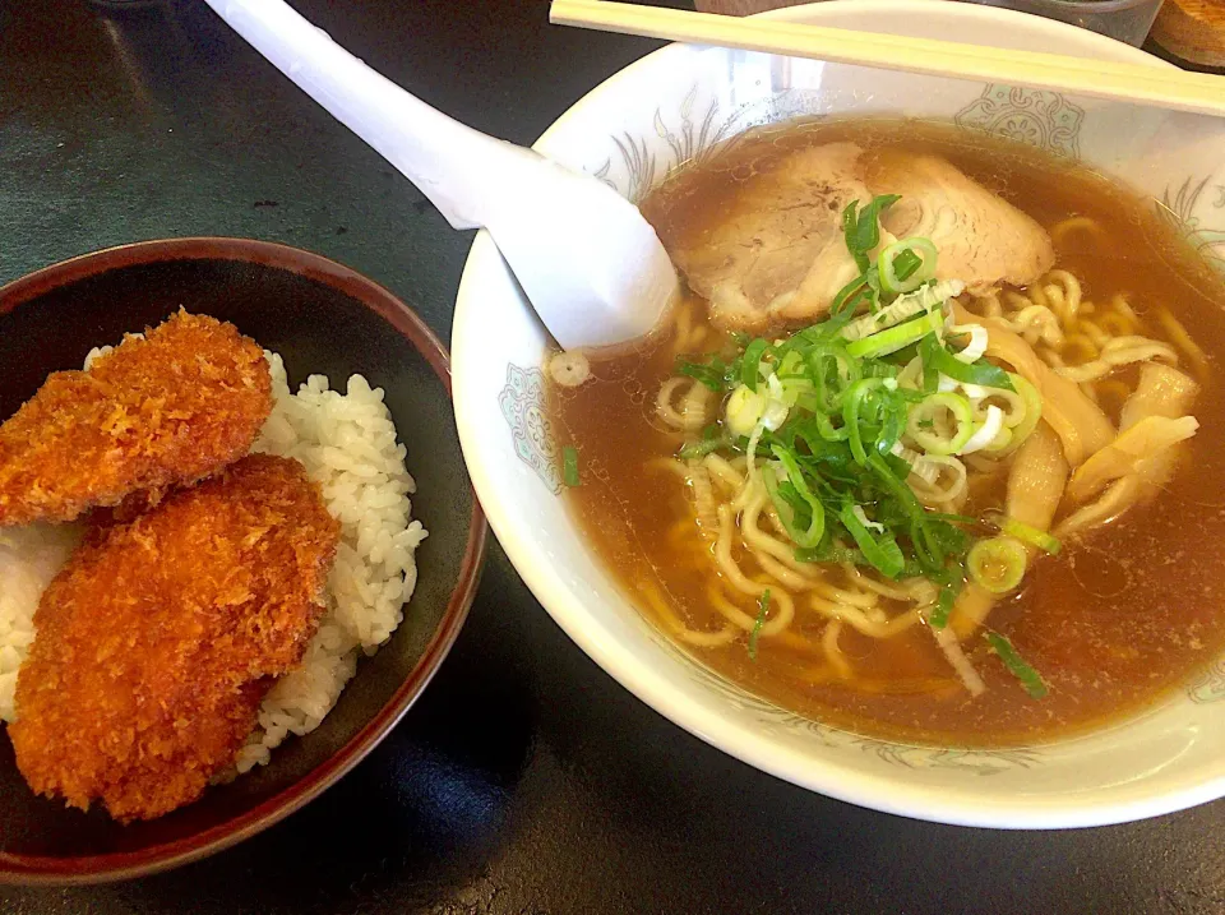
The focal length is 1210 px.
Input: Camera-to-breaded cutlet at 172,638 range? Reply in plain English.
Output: Maybe 10.6 inches.
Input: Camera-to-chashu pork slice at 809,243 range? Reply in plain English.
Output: Maybe 12.6 inches.
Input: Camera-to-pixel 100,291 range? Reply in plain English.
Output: Maybe 12.5 inches.
